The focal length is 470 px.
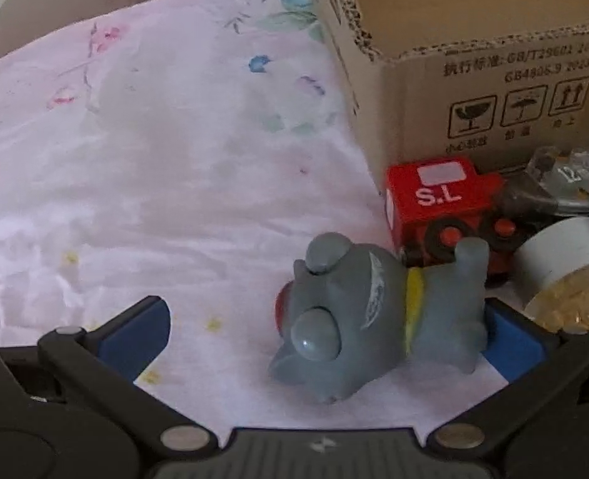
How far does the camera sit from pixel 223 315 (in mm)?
184

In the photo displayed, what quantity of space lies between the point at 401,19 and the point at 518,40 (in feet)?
0.464

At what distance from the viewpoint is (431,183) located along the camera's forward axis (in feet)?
0.561

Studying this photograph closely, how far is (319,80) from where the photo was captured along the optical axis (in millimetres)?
257

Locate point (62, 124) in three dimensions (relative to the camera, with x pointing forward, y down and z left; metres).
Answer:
(0.269, -0.071, 0.152)

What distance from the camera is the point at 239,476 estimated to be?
0.180ft

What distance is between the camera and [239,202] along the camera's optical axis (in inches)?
8.40

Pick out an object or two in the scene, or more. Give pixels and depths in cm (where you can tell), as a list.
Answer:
- grey rubber toy animal [378,321]: 12.8 cm
- open cardboard box [534,21]

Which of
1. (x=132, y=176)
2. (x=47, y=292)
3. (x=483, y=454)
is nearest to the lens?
(x=483, y=454)

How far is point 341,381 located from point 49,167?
211mm

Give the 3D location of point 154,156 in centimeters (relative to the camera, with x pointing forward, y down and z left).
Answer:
(23.8, -4.3, 7.5)

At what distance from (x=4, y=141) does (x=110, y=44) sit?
112 millimetres

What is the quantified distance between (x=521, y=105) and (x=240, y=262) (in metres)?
0.132

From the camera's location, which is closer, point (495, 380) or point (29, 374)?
point (29, 374)

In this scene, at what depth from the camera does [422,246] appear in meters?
0.163

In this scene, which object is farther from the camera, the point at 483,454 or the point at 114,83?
the point at 114,83

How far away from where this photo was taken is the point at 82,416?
0.064 metres

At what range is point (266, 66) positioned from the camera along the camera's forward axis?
272 millimetres
